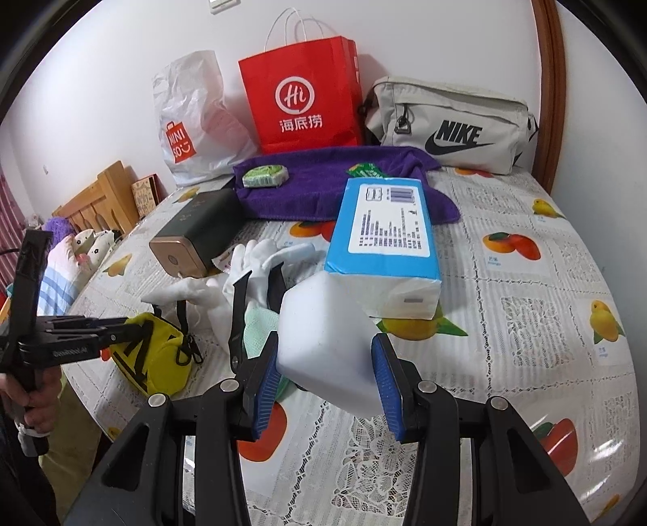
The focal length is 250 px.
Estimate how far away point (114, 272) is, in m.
0.33
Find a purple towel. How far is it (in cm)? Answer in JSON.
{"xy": [313, 185], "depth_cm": 40.1}
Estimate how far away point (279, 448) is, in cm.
14.0
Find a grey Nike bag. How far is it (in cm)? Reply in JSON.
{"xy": [477, 128], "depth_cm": 34.8}
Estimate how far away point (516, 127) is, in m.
0.32
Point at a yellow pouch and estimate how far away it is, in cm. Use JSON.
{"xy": [156, 364], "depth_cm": 17.0}
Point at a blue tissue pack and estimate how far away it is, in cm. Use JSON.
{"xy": [383, 258], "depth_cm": 18.2}
